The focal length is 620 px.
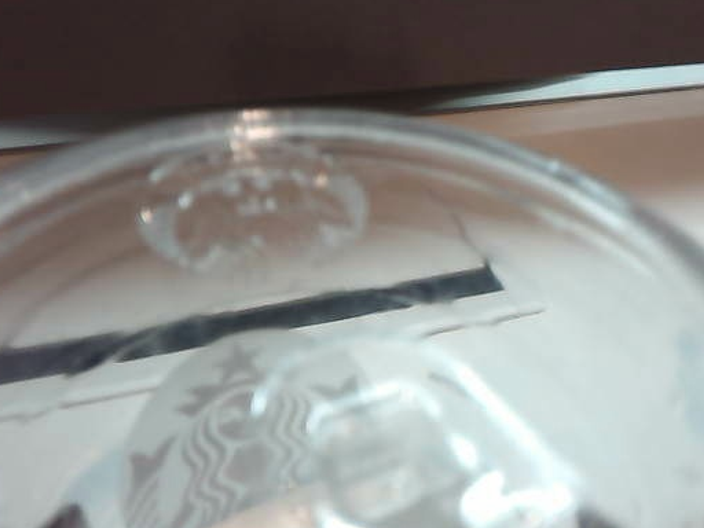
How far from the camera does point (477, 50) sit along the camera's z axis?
13.11 inches

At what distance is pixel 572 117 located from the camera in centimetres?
36.8

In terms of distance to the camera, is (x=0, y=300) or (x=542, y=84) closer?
(x=0, y=300)

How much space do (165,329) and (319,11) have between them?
166 millimetres

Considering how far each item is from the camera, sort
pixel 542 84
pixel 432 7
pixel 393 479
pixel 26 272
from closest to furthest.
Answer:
pixel 393 479, pixel 26 272, pixel 432 7, pixel 542 84

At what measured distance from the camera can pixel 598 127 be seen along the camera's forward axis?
360mm

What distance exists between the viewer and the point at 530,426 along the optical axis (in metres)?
0.20

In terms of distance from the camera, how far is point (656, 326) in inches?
9.36

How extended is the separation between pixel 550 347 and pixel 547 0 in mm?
194

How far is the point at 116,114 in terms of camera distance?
316mm

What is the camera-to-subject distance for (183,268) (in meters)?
0.26

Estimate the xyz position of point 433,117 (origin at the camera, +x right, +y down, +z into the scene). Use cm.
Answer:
(4.7, -8.4, 35.7)

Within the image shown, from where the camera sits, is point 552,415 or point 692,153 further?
point 692,153

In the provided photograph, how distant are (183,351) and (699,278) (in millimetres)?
213

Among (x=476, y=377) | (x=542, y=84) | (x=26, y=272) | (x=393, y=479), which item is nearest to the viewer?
(x=393, y=479)

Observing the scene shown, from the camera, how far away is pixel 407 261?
10.34 inches

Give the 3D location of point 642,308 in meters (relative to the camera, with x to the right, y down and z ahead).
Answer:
(0.117, 0.018, 0.245)

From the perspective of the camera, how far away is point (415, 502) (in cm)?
18.1

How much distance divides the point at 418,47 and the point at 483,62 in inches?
1.58

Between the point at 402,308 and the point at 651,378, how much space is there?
0.309ft

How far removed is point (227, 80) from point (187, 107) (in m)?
0.02

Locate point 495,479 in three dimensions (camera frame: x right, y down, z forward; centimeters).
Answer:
(4.4, 6.6, 18.8)
